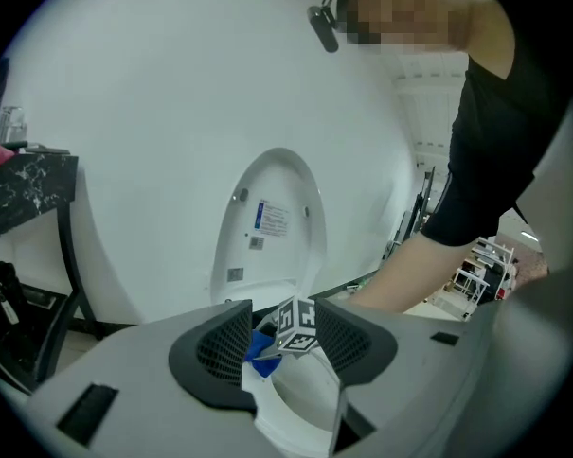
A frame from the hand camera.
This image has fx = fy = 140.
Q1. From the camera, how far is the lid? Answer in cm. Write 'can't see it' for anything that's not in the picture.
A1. 47.1 cm

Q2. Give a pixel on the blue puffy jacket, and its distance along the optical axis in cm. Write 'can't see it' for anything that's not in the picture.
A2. can't see it

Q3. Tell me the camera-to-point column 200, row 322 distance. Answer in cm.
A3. 6.5 cm

